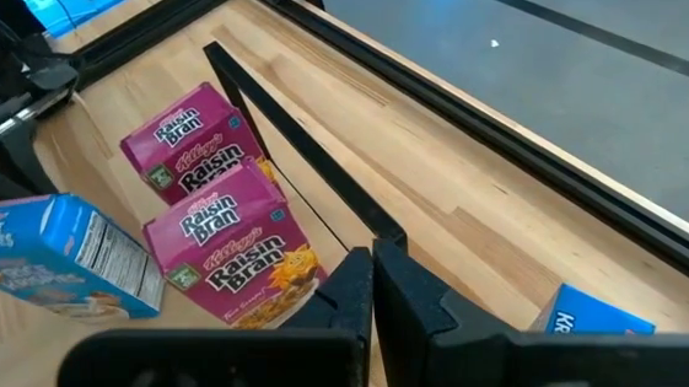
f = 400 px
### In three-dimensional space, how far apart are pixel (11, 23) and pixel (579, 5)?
2.110 metres.

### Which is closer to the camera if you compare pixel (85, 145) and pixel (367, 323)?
Pixel (367, 323).

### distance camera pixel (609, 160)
1.387 metres.

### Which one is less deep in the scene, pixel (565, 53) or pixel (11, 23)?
Pixel (11, 23).

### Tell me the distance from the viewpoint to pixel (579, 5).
1.842 metres.

